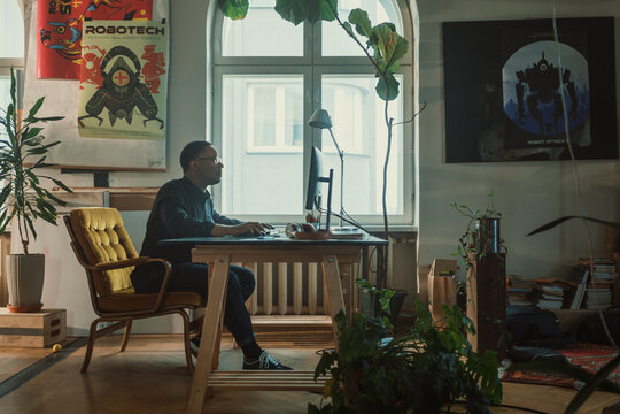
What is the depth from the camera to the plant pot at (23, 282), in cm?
347.7
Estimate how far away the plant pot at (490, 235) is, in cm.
281.6
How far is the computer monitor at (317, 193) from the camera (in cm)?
257.5
